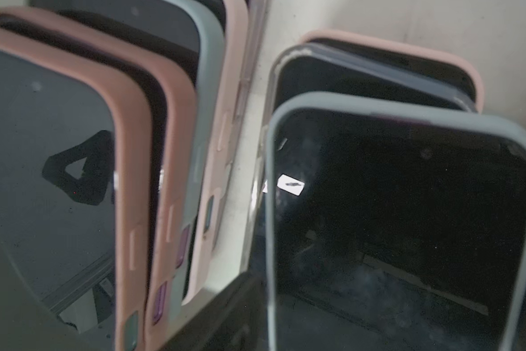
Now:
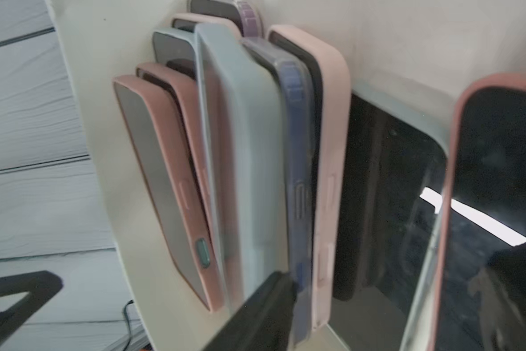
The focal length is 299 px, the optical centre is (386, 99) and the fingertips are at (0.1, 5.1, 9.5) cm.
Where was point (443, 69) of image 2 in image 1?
[511, 67]
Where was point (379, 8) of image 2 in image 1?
[446, 1]
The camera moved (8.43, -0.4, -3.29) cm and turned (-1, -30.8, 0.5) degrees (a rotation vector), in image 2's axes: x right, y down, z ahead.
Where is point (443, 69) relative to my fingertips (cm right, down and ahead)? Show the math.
Match in image 1: (511, 67)
Lens distortion: small
Without the rotation = (511, 67) rotated by (1, 30.8, -0.5) degrees = (790, 40)
Disparity in x = 790 - 443 = 347 px
Pixels from centre = 790 - 386 = 404 px
Depth = (focal length · move right - pixels from centre · move ahead) / disparity = (299 · 8.43 - 404 · (-3.29)) / 347 = (2520.57 - (-1329.16)) / 347 = 3849.73 / 347 = 11.1 cm
Right of the camera = (x - centre x) · depth / focal length = (443 - 386) · 11.1 / 299 = 2.1 cm
Down from the camera = (y - centre y) · depth / focal length = (69 - 99) · 11.1 / 299 = -1.1 cm
Offset = (right, down, depth) - fingertips = (2.1, -1.1, 11.1) - (0.1, 5.1, 9.5) = (2.0, -6.2, 1.6) cm
Would the fingertips close on that exact spot? no
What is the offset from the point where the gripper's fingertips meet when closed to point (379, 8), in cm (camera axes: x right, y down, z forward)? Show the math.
Match in image 1: (446, 1)
Lens distortion: small
Without the rotation = (446, 1) rotated by (1, 30.8, -0.5) degrees = (657, -39)
Disparity in x = 657 - 379 = 278 px
Pixels from centre = 657 - 386 = 271 px
Depth = (focal length · move right - pixels from centre · move ahead) / disparity = (299 · 8.43 - 271 · (-3.29)) / 278 = (2520.57 - (-891.59)) / 278 = 3412.16 / 278 = 12.3 cm
Right of the camera ≈ -0.3 cm
Down from the camera ≈ -3.5 cm
Offset = (right, down, depth) - fingertips = (-0.3, -3.5, 12.3) - (0.1, 5.1, 9.5) = (-0.4, -8.6, 2.8) cm
Would the fingertips close on that exact spot? no
